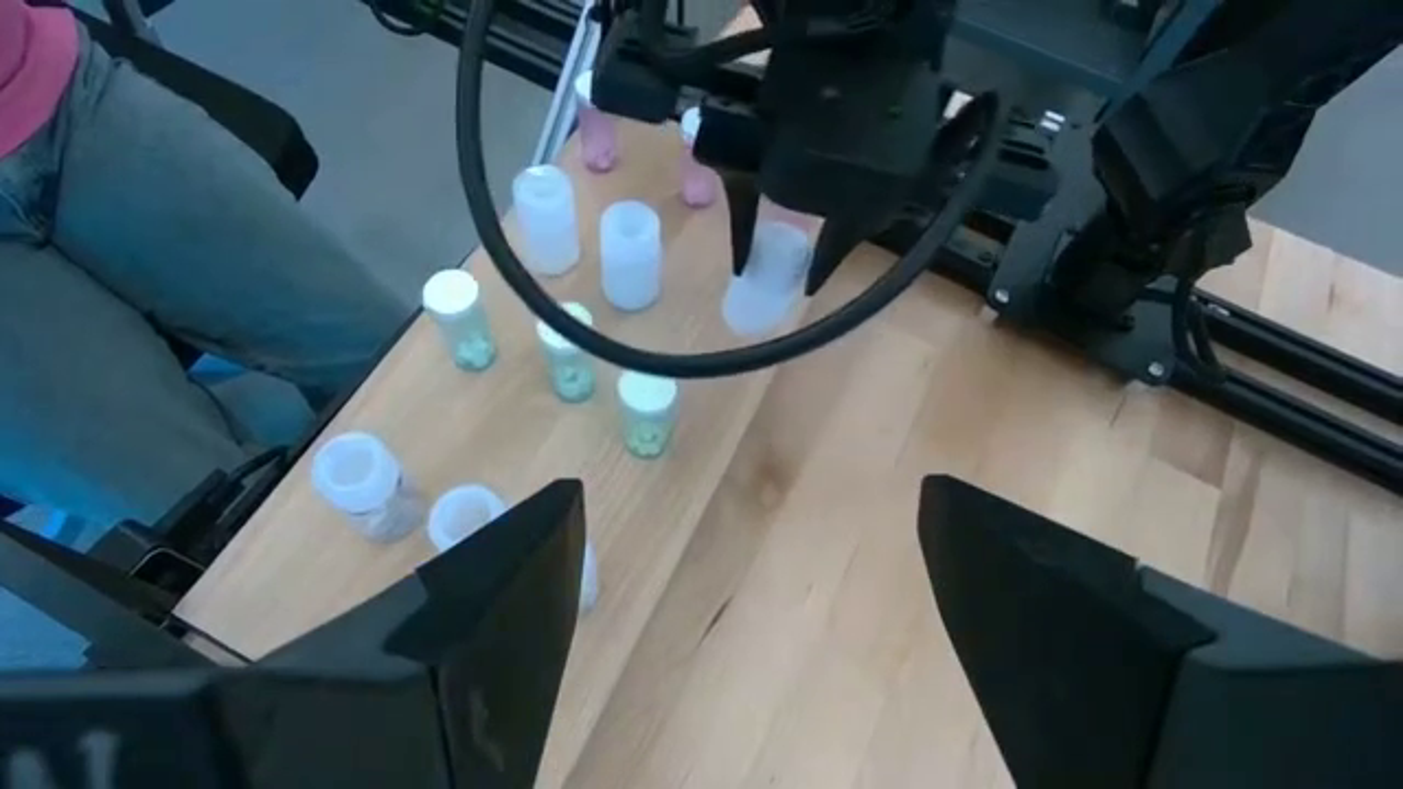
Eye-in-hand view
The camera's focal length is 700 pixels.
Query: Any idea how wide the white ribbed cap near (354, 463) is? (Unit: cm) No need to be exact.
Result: Roughly 4 cm.
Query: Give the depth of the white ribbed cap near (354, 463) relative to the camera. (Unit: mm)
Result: It's roughly 311 mm from the lens.
